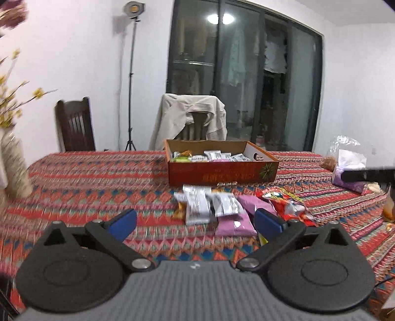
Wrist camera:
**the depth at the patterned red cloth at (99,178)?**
0.47 m

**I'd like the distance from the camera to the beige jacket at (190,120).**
1.35 m

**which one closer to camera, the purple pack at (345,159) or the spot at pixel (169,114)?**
the purple pack at (345,159)

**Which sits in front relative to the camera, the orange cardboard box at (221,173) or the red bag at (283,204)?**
the red bag

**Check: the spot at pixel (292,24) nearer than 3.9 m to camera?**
yes

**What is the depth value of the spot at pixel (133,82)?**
1.63 m

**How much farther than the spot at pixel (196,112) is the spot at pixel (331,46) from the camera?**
0.50 m

